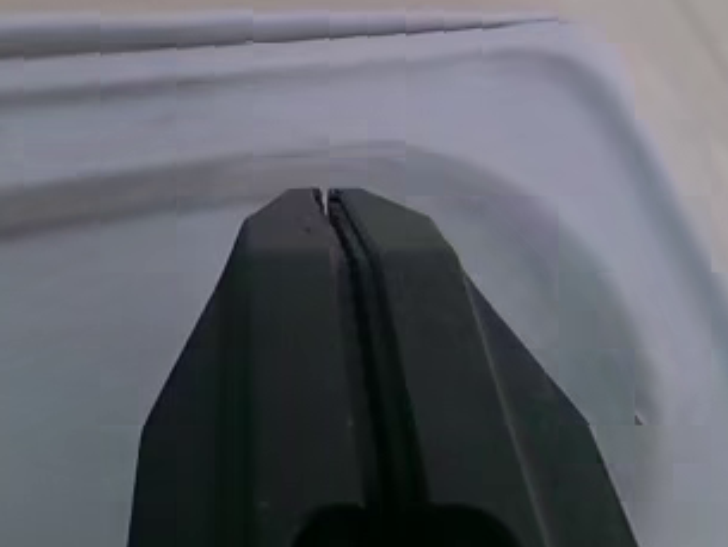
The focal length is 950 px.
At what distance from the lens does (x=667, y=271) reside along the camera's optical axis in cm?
17.1

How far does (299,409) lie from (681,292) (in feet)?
0.401

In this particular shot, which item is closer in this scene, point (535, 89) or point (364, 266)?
point (364, 266)

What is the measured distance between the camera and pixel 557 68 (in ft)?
0.579

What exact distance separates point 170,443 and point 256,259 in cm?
1.6

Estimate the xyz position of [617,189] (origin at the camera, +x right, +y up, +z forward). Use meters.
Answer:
(0.044, 0.015, 0.173)

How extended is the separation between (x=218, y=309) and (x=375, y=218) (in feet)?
0.061

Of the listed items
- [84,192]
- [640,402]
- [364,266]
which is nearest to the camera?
[364,266]

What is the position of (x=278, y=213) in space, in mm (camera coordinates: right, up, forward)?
(-8, 5, 86)

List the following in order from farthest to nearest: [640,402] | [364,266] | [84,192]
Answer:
[640,402]
[84,192]
[364,266]

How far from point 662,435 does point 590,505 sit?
98 mm

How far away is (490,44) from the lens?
17.1cm

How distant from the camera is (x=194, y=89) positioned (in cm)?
13.2

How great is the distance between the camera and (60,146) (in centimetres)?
11.5

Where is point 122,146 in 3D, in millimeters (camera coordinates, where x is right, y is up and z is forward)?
(-32, 16, 121)

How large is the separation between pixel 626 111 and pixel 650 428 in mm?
60

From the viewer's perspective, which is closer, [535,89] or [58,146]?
[58,146]

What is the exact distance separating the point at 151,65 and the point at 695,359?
0.101 metres

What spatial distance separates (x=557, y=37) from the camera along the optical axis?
0.181 meters

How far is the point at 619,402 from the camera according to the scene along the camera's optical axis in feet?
0.512

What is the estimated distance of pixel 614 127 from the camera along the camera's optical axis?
0.583 feet

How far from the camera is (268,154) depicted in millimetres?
136
